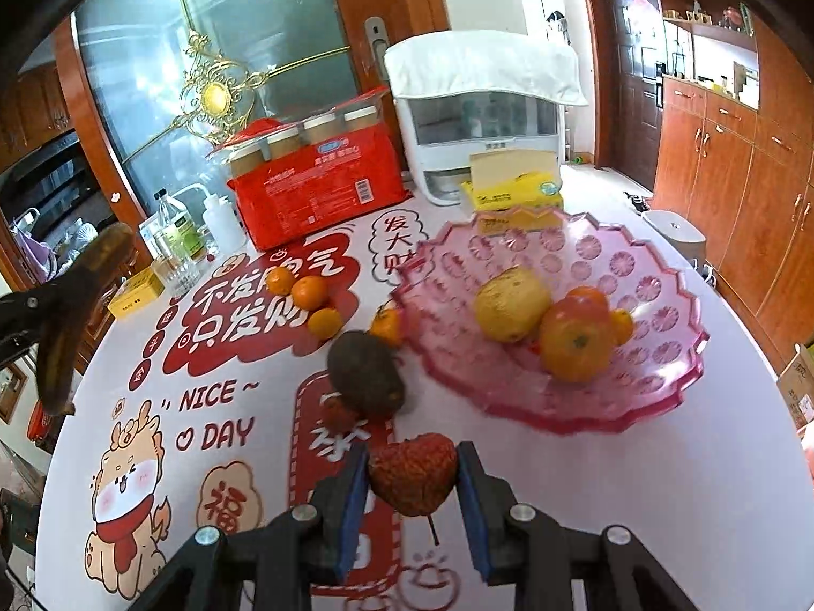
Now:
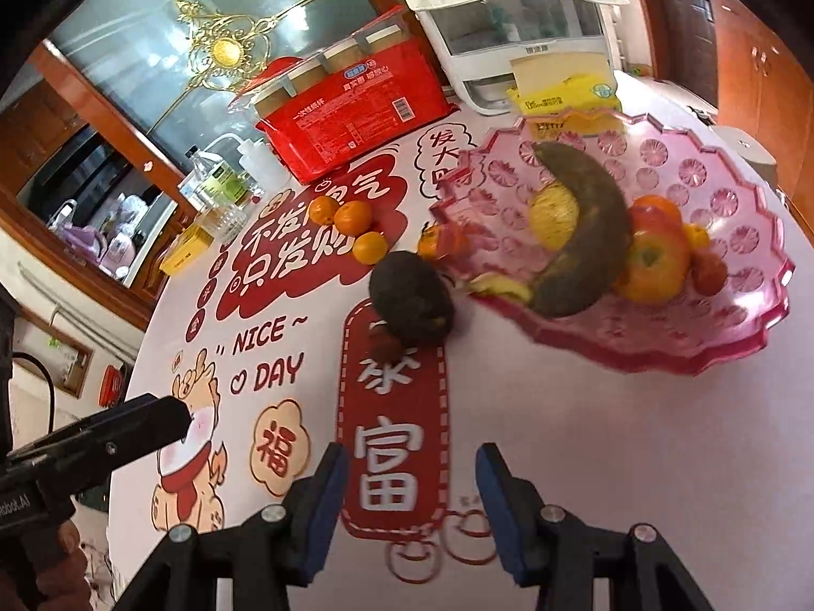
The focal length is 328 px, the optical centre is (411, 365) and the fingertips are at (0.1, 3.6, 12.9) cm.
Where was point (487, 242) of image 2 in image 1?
[437, 327]
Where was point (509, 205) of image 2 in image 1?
[457, 294]
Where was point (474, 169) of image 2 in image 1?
[427, 258]
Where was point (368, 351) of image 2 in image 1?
[320, 421]
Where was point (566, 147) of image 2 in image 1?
[511, 242]
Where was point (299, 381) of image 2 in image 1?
[249, 445]
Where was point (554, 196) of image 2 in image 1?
[498, 287]
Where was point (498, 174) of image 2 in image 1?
[449, 265]
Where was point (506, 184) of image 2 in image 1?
[456, 275]
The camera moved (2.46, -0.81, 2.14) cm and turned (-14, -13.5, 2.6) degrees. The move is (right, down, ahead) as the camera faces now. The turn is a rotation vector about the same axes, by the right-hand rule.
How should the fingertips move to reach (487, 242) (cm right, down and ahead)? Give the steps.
Same point in image 1: (437, 327)
Lens distortion: too large to triangulate
Estimated depth ≈ 22.4 cm
Right of the camera ≈ 5.6 cm
Down from the camera ≈ -9.0 cm
Offset = (right, down, depth) - fingertips = (5.6, -9.0, 22.4) - (0.1, 3.6, 12.9) = (5.5, -12.6, 9.5) cm
Would closing now pinch that exact spot? no
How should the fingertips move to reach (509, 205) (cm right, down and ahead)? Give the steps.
Same point in image 1: (457, 294)
Lens distortion: too large to triangulate
Estimated depth ≈ 24.7 cm
Right of the camera ≈ 8.4 cm
Down from the camera ≈ -13.6 cm
Offset = (right, down, depth) - fingertips = (8.4, -13.6, 24.7) - (0.1, 3.6, 12.9) = (8.3, -17.2, 11.8) cm
Would closing now pinch that exact spot? no
